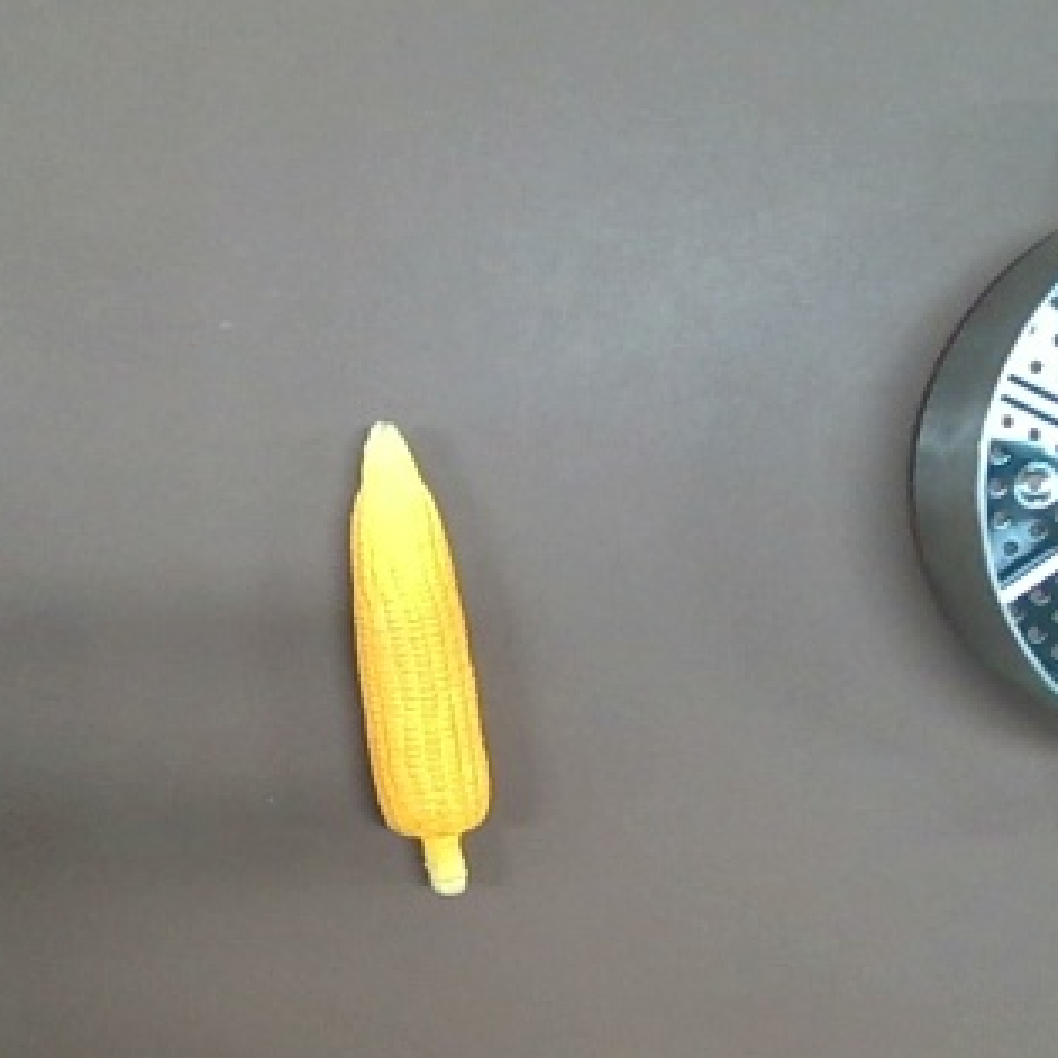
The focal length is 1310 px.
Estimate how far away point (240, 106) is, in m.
0.55
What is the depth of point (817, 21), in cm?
53.8
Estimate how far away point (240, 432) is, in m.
0.58
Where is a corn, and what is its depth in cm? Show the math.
Pixel: (416, 685)
Opposite edges: (381, 426), (447, 893)
Span in pixels = sqrt((447 - 381)**2 + (893 - 426)**2) = 472 px
True span ~ 20.9 cm
Distance from the camera = focal length * true span / span in pixels = 1310 * 20.9 / 472 = 58.0 cm
